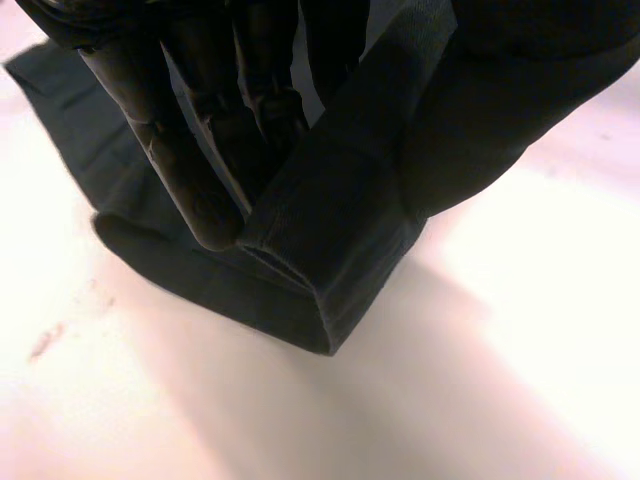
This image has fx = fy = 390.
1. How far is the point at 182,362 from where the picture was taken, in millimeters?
343 mm
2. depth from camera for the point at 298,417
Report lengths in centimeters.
31.1 cm
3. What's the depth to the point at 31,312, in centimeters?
37.4 cm
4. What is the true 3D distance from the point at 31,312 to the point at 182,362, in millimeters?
165 mm
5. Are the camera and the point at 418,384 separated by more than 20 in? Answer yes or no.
No
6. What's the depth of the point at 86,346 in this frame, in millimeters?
358 mm
